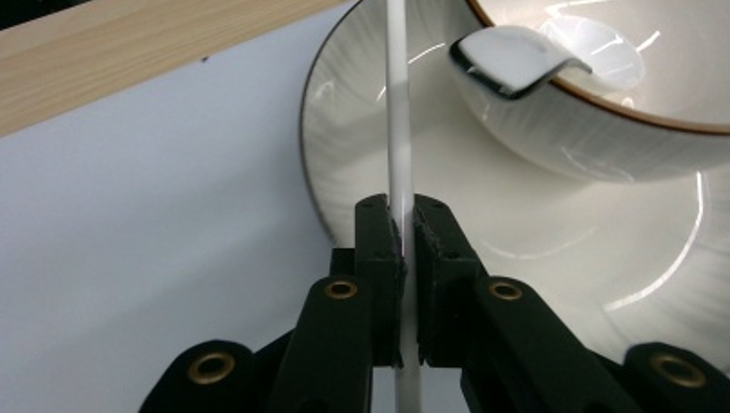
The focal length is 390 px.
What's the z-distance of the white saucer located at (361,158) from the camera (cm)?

15.5 centimeters

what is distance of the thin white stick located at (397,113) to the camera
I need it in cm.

10.5 centimeters

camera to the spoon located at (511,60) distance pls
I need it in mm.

76 millimeters

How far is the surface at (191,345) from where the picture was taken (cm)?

14.0 centimeters

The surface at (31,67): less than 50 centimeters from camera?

Yes

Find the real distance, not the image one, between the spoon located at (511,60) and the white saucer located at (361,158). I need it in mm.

85 millimeters

